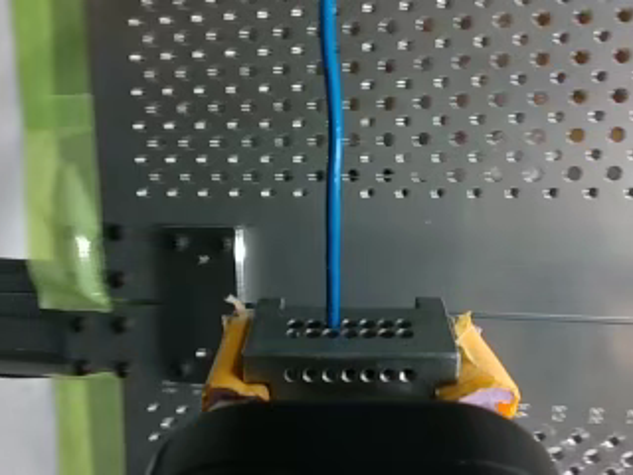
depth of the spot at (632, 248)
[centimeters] Maybe 31.3 cm.
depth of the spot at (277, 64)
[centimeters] Maybe 34.5 cm.
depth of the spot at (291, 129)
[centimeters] Maybe 34.8 cm.
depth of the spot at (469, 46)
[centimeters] Maybe 31.9 cm.
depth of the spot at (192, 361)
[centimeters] Maybe 37.7 cm.
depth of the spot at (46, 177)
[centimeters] Maybe 38.6 cm.
